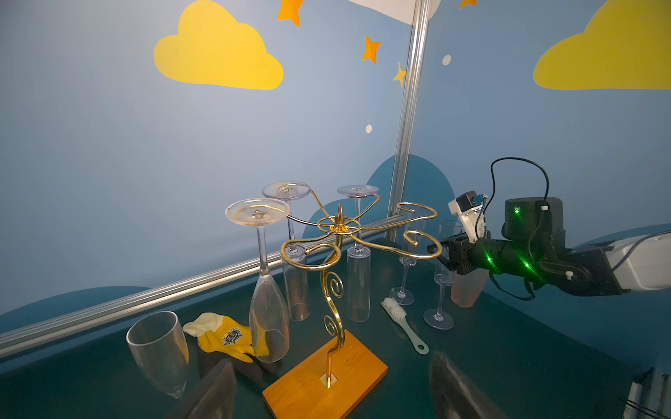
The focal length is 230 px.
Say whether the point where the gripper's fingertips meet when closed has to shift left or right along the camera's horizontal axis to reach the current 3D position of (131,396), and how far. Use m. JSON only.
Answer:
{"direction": "left", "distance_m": 0.358}

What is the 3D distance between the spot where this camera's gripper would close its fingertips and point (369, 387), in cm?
40.4

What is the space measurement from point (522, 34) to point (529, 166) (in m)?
0.286

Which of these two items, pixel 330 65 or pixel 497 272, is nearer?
pixel 497 272

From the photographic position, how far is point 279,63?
543 millimetres

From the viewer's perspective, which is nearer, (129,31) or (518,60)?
(129,31)

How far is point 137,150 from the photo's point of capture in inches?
17.80

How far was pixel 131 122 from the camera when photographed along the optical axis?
43.3cm

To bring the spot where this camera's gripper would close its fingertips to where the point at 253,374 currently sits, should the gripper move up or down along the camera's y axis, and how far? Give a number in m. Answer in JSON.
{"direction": "down", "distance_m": 0.193}

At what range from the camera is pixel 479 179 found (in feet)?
2.303

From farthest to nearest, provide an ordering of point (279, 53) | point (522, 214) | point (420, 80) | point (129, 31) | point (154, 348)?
point (420, 80) > point (279, 53) > point (129, 31) > point (522, 214) > point (154, 348)

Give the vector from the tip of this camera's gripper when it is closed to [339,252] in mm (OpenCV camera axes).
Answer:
(11, -28, 199)

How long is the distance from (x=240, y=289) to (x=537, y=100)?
0.878m

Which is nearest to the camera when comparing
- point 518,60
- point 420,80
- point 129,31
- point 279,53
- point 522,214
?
point 522,214

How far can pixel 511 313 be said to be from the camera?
63.3 cm

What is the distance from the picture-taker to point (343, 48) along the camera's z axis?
24.39 inches

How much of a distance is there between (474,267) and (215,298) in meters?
0.628

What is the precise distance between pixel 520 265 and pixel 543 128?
39.1 centimetres

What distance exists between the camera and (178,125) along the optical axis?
475mm

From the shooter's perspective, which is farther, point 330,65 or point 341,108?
point 341,108

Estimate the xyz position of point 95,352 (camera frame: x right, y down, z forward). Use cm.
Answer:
(-49.4, 23.0, 49.3)

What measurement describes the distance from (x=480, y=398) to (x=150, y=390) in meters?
0.567

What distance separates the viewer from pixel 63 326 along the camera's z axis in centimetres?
44.4

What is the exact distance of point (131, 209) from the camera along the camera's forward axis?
480 millimetres

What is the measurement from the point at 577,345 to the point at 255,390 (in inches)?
28.82

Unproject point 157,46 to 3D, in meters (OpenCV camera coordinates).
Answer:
(-0.307, -0.311, 0.418)

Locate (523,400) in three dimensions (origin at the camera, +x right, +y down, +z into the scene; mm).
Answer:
(364, 291, 441)
